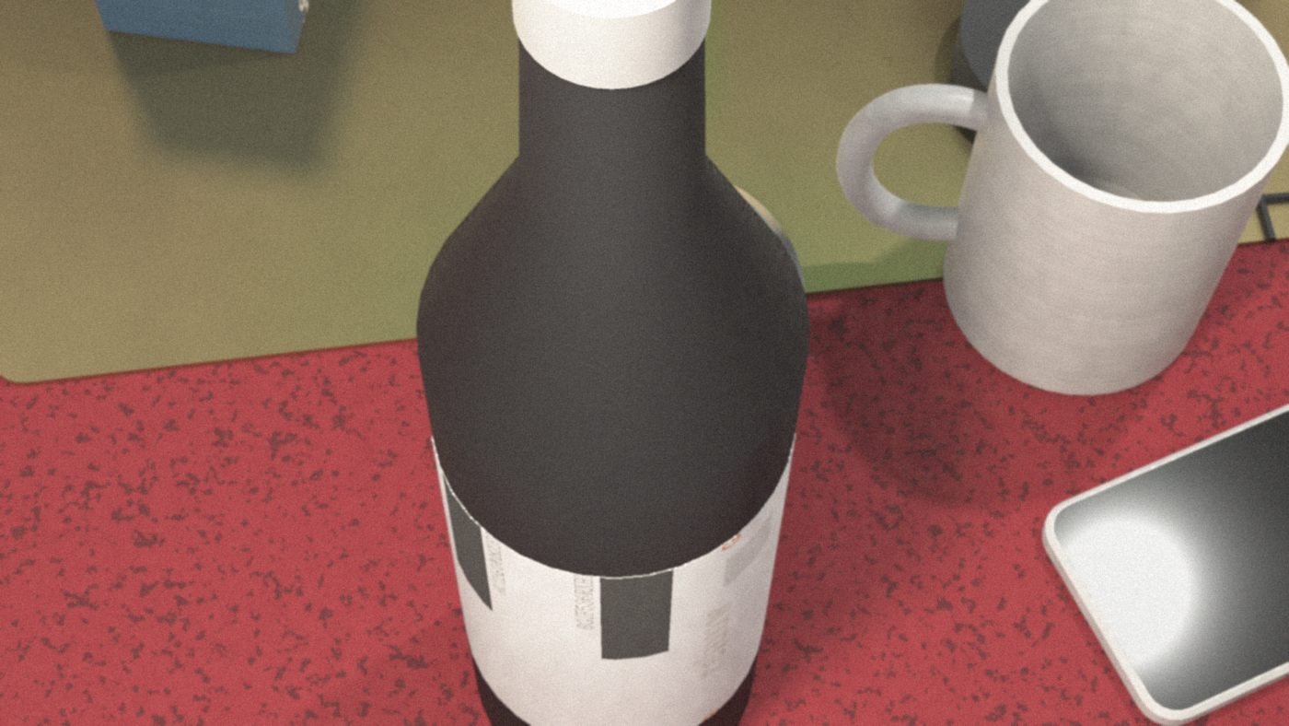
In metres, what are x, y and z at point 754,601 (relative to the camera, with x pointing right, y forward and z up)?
(0.025, 0.476, -0.054)

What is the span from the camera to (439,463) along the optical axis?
1.403ft

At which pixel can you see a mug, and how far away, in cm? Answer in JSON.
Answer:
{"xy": [1117, 130], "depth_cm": 61.2}

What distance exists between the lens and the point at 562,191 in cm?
33.8

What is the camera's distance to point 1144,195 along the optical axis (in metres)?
0.63

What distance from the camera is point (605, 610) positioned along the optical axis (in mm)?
433

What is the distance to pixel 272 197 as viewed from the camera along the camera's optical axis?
0.63m

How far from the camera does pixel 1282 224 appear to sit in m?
0.63

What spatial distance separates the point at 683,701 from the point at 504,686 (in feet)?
0.15

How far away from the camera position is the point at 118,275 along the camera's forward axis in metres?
0.62

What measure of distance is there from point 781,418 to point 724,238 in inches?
1.77

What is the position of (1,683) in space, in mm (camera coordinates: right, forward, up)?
(-173, 563, -86)

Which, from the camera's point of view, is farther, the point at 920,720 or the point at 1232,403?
the point at 1232,403

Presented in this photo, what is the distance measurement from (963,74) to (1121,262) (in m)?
0.12

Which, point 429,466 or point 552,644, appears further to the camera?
point 429,466

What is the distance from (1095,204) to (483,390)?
8.01 inches

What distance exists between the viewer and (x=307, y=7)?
2.188 feet

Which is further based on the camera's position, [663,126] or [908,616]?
[908,616]
